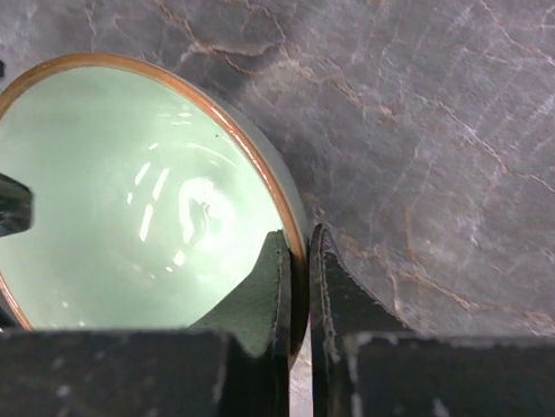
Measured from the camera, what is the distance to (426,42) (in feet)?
0.614

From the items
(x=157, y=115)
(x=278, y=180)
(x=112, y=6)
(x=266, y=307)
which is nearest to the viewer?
(x=266, y=307)

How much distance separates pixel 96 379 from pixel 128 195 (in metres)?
0.156

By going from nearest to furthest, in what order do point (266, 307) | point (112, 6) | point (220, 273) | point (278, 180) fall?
point (266, 307) → point (278, 180) → point (220, 273) → point (112, 6)

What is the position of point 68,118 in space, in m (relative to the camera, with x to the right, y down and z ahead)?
(-0.067, -0.029, 0.160)

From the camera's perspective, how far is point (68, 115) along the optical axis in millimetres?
158

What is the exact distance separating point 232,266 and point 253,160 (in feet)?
0.222

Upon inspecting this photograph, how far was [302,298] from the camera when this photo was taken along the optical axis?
93 mm

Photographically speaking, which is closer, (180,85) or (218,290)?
(180,85)

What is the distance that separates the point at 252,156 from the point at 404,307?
111 mm

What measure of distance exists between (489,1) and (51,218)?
18.3cm

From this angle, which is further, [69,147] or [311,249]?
[69,147]

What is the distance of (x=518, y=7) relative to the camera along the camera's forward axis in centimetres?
17.9

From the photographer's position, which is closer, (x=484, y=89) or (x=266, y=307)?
(x=266, y=307)

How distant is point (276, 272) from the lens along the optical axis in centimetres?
10.8

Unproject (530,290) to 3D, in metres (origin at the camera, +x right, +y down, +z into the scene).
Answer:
(0.101, 0.033, 0.189)

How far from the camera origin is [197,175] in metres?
0.178

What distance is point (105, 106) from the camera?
0.519 feet

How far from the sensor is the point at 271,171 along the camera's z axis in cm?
12.3

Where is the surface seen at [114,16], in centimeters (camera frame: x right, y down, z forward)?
(-7.1, -8.4, 21.4)

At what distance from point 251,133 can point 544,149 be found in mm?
122

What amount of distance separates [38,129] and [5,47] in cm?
9.5

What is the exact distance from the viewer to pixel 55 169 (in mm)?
173
